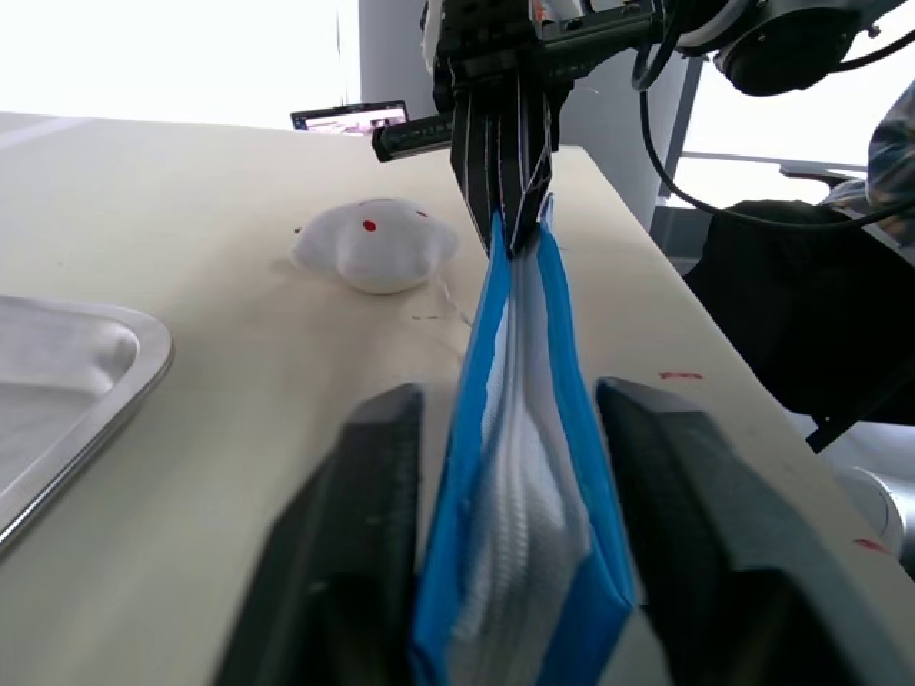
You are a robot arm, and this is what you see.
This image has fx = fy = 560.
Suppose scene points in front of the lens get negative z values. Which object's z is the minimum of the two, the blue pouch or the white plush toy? the white plush toy
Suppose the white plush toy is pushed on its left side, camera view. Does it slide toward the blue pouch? yes
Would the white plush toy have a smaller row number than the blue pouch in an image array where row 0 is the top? yes
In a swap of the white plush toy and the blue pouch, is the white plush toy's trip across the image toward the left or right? right
